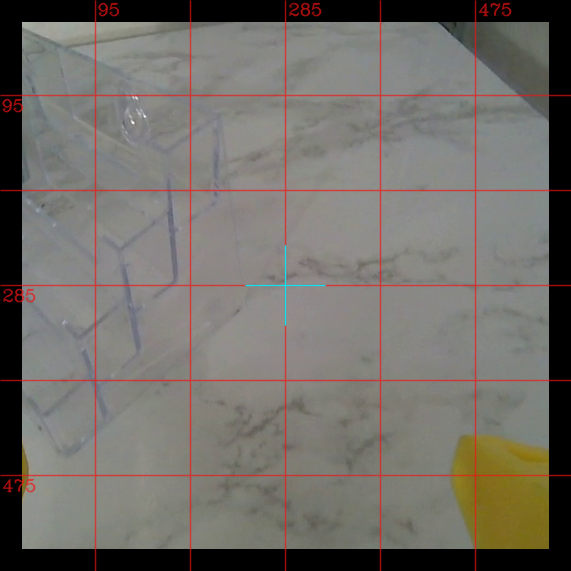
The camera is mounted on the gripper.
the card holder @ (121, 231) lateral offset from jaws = 0.069 metres left.
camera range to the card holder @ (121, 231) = 0.250 metres.
